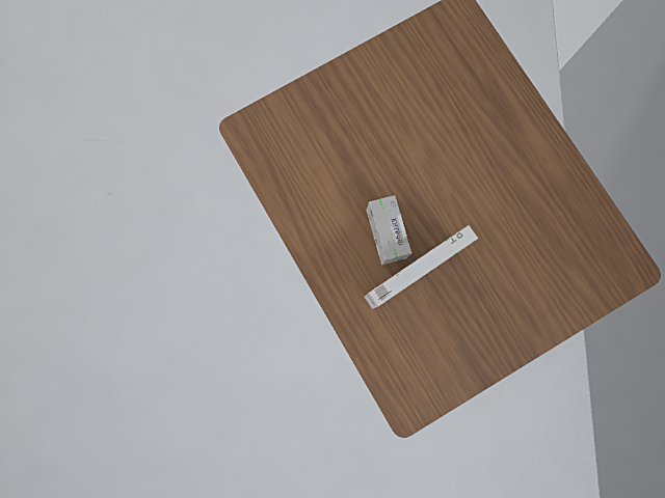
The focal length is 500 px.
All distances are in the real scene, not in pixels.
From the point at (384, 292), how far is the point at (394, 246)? 57 millimetres
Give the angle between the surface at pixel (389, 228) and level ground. 0°
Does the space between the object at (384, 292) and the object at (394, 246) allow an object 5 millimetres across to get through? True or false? True
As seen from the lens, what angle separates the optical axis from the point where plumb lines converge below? 8°
